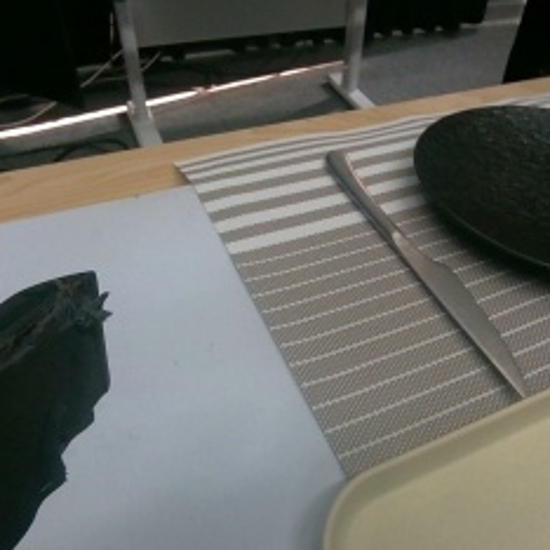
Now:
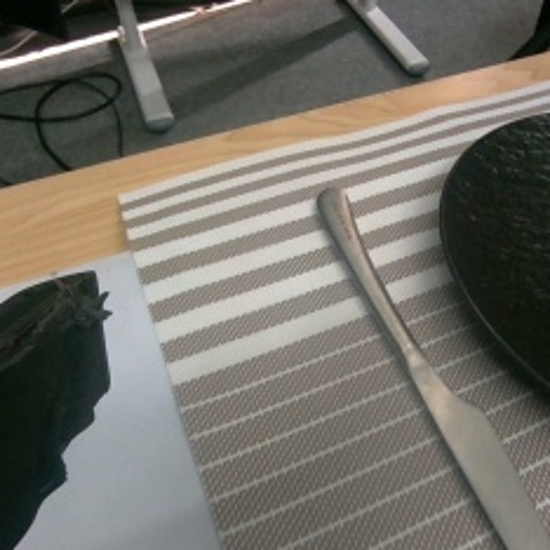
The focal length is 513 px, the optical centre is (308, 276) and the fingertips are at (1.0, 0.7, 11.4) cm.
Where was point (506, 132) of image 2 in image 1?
[460, 117]
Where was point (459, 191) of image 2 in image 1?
[427, 146]
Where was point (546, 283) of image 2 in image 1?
[490, 200]
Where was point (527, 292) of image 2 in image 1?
[477, 203]
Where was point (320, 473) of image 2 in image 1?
[337, 300]
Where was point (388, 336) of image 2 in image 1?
[382, 230]
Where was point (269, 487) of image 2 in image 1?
[302, 307]
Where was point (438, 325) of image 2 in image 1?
[417, 226]
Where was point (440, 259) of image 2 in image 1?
[416, 192]
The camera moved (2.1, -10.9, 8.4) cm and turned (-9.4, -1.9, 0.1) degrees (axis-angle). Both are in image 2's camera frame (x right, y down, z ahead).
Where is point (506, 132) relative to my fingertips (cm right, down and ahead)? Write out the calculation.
Same point in image 1: (460, 117)
Lens distortion: small
Corrected for the turn = (460, 117) rotated by (9.4, 1.9, -0.1) degrees = (490, 16)
Parallax in y = 16 − 132 = -116 px
Pixels from centre = 16 − 276 = -260 px
Depth = (focal length × move down − pixels from centre × move ahead) / parallax = (513 × (-10.9) − (-260) × 8.4) / (-116) = (-5591.7 − (-2184)) / (-116) = -3407.7 / (-116) = 29.4 cm
Right of the camera = (x − centre x) × depth / focal length = (506 − 308) × 29.4 / 513 = 11.3 cm
Down from the camera = (y − centre y) × depth / focal length = (132 − 276) × 29.4 / 513 = -8.3 cm
From the fingertips = (right, down, depth) − fingertips = (11.3, -8.3, 29.4) − (1.0, 0.7, 11.4) = (10.3, -9.0, 18.0) cm
Would the fingertips close on that exact spot? no
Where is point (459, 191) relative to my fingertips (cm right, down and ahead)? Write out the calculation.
Same point in image 1: (427, 146)
Lens distortion: small
Corrected for the turn = (427, 146) rotated by (9.4, 1.9, -0.1) degrees = (452, 50)
Parallax in y = 50 − 191 = -141 px
Pixels from centre = 50 − 276 = -226 px
Depth = (focal length × move down − pixels from centre × move ahead) / parallax = (513 × (-10.9) − (-226) × 8.4) / (-141) = (-5591.7 − (-1898.4)) / (-141) = -3693.3 / (-141) = 26.2 cm
Right of the camera = (x − centre x) × depth / focal length = (459 − 308) × 26.2 / 513 = 7.7 cm
Down from the camera = (y − centre y) × depth / focal length = (191 − 276) × 26.2 / 513 = -4.3 cm
From the fingertips = (right, down, depth) − fingertips = (7.7, -4.3, 26.2) − (1.0, 0.7, 11.4) = (6.7, -5.0, 14.8) cm
Would the fingertips close on that exact spot? no
